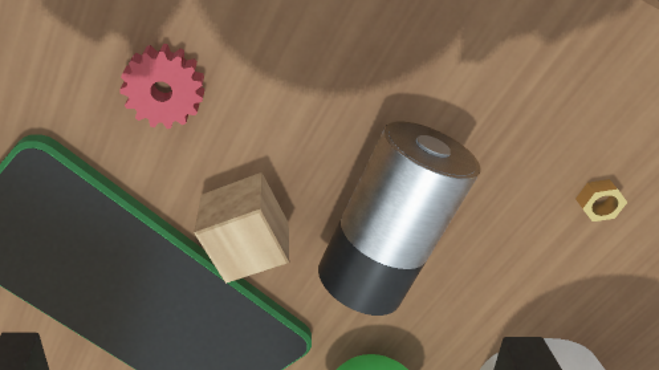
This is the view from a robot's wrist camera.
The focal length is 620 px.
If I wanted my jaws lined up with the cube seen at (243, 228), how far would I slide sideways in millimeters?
left 7 millimeters
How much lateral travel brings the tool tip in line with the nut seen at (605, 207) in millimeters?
right 123 millimeters
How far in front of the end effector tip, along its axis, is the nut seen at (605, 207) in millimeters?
101 millimeters
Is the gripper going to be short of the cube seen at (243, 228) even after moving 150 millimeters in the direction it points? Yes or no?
no
